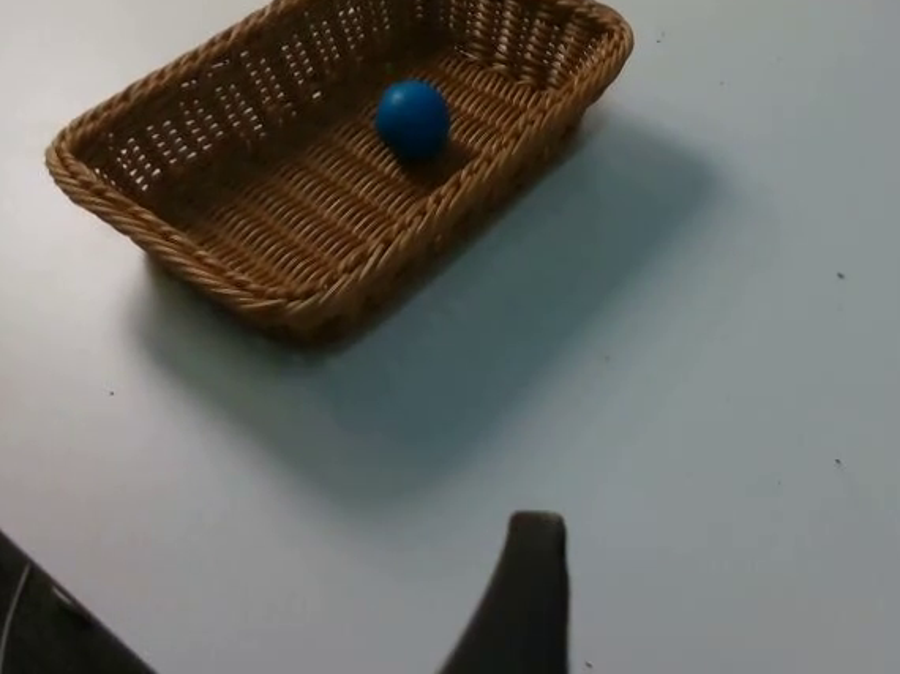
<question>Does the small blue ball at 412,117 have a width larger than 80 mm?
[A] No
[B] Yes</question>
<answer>[A] No</answer>
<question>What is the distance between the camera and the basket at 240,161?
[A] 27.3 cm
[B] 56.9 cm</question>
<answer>[B] 56.9 cm</answer>
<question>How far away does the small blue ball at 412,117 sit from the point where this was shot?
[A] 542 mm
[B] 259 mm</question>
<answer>[A] 542 mm</answer>
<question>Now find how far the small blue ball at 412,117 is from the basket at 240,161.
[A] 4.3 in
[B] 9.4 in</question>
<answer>[A] 4.3 in</answer>
